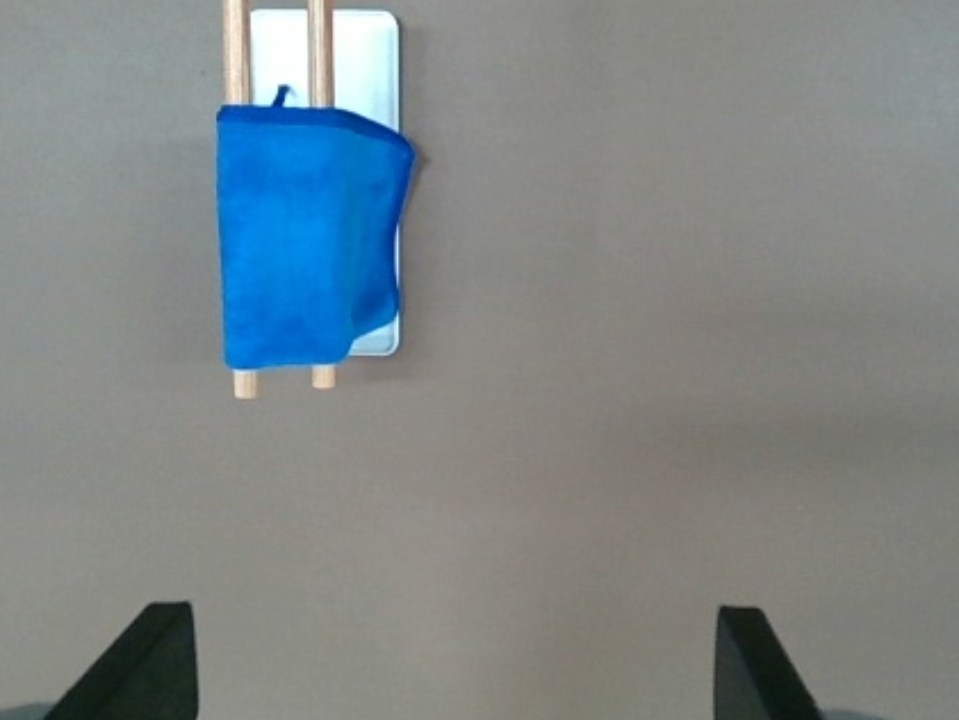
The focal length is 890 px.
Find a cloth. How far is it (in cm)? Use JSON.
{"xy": [308, 178], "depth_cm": 51.6}
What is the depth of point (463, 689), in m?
0.692
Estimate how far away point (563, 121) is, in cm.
61.9
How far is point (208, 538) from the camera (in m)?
0.679
